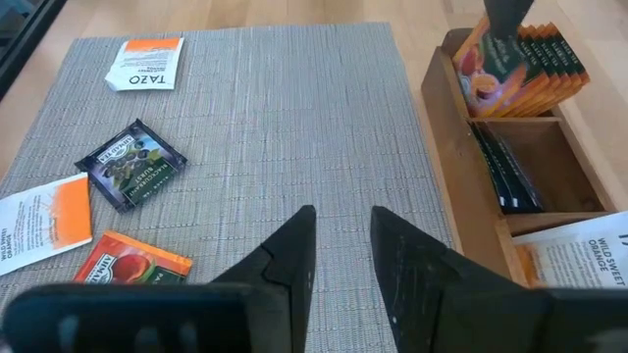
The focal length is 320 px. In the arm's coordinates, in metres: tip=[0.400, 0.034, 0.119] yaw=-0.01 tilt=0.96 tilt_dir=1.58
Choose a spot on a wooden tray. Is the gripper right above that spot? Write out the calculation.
Wooden tray: pixel (461, 158)
Going straight down, the gripper lands at: (334, 309)
Error right in the image ~ 0.096 m
Error up in the image ~ 0.099 m
Image right, in the arm's axes = (cos(yaw), sin(yaw)) = (cos(-0.01), sin(-0.01)) = (1.000, -0.010)
Image up, in the arm's axes = (-sin(yaw), cos(yaw)) = (0.010, 1.000)
Move = error right * image right + error up * image up = 0.096 * (1.000, -0.010) + 0.099 * (0.010, 1.000) = (0.097, 0.098) m
New position = tip + move = (0.400, 0.034) + (0.097, 0.098) = (0.497, 0.132) m
Length of the move = sqrt(0.097**2 + 0.098**2) = 0.138 m
Lined up (within 0.02 m)? 0.138 >= 0.02, so no
